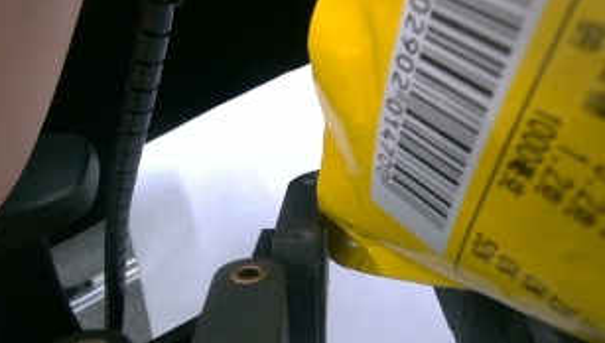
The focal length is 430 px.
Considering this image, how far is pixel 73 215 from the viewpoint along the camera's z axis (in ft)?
0.854

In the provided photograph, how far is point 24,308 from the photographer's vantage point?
1.037 feet

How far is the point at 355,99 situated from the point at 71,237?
1.358 metres

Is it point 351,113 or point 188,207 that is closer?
point 351,113

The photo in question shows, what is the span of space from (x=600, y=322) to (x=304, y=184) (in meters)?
0.071

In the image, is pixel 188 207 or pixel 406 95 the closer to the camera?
pixel 406 95

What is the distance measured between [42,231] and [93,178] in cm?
4.5

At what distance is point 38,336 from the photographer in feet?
1.100

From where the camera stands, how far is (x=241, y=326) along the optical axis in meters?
0.062

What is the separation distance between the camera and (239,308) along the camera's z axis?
0.216 feet

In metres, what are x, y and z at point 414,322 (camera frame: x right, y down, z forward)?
(0.057, 0.076, 0.209)

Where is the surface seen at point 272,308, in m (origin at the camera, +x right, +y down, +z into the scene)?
(-0.004, 0.021, 0.066)

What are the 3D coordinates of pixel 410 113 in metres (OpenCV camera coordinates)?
(0.015, -0.008, 0.060)

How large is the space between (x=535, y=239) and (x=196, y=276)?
0.256 meters

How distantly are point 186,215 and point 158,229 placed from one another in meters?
0.022

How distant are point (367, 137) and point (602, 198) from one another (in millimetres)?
34

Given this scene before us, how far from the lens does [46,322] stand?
334mm

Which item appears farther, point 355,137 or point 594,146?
point 355,137

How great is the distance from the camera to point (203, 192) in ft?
1.119

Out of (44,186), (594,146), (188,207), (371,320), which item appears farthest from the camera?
(188,207)

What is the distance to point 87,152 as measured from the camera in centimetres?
29.7

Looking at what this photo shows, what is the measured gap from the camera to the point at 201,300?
26.4 cm

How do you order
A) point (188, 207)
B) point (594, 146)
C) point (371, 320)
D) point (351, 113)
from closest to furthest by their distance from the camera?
1. point (594, 146)
2. point (351, 113)
3. point (371, 320)
4. point (188, 207)
